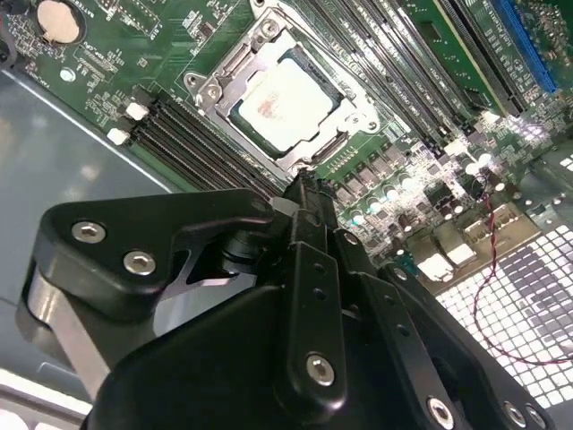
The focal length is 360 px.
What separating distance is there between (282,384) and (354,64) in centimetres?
17.9

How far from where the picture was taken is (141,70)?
196 mm

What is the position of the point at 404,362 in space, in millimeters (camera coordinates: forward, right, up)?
(71, 24, -30)

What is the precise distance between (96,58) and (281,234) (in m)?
0.16

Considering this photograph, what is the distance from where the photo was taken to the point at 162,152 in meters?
0.22

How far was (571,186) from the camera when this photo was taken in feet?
0.69

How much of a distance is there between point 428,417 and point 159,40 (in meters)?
0.20

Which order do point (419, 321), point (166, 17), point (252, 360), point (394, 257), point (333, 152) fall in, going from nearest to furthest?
point (252, 360) < point (419, 321) < point (166, 17) < point (333, 152) < point (394, 257)

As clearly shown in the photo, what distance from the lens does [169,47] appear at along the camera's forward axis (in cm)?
19.0

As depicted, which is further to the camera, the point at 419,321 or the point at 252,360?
the point at 419,321

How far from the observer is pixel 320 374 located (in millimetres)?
62

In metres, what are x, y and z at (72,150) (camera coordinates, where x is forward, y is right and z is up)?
(0.199, -0.120, 0.035)

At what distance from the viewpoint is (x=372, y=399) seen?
0.07 meters

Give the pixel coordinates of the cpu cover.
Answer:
[235,64]

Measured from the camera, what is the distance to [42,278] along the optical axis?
6.8cm

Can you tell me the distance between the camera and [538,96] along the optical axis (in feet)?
0.68

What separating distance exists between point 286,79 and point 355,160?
0.229 feet

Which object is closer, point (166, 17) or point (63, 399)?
point (63, 399)
